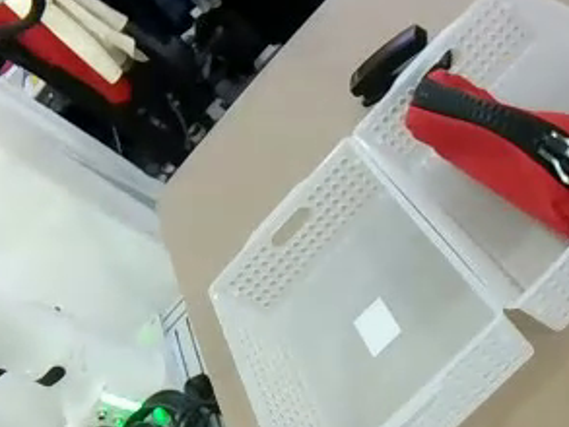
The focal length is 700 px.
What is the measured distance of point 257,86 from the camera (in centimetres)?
104.5

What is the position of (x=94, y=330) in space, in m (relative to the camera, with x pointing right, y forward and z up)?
(-0.292, 1.041, -0.175)

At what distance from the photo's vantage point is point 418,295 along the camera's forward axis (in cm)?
60.4

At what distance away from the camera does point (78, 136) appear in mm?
2387

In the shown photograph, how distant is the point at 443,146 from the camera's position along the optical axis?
606 millimetres

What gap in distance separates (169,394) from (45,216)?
1177 mm

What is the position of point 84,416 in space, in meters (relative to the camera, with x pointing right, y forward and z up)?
(-0.308, 1.014, -0.303)

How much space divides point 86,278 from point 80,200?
254mm

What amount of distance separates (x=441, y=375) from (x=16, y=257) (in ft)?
5.892

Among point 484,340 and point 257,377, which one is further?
point 257,377

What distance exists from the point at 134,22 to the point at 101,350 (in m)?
1.290

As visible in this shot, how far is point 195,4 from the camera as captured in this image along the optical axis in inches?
77.66

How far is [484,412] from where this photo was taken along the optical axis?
1.635 feet

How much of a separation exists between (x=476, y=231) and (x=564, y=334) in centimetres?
13.6

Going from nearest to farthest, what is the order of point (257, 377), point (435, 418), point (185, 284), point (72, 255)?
point (435, 418)
point (257, 377)
point (185, 284)
point (72, 255)

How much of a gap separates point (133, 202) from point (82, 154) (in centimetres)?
24.3

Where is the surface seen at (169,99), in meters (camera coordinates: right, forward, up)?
(-0.488, 2.947, 0.482)

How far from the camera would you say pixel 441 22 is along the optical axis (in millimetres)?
797

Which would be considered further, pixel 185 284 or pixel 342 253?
pixel 185 284

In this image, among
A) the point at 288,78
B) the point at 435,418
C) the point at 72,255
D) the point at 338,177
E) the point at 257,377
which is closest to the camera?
the point at 435,418

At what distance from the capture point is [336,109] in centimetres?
85.7

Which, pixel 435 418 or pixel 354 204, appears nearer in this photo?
pixel 435 418

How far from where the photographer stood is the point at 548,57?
0.636m
